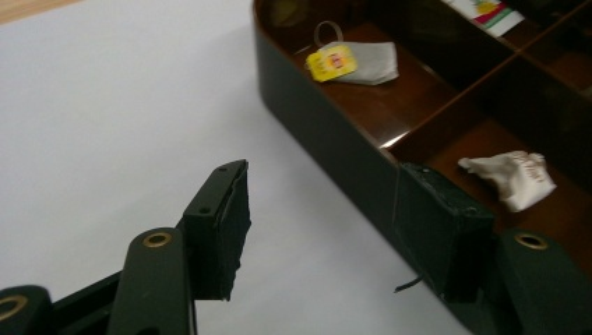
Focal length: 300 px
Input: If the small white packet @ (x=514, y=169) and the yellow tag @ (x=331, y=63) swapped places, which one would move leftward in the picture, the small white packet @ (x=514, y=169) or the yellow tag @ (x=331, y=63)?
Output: the small white packet
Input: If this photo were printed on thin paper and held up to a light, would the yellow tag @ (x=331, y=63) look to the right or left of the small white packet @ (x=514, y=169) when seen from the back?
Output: right
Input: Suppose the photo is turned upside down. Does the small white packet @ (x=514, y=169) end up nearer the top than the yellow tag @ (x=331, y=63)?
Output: yes
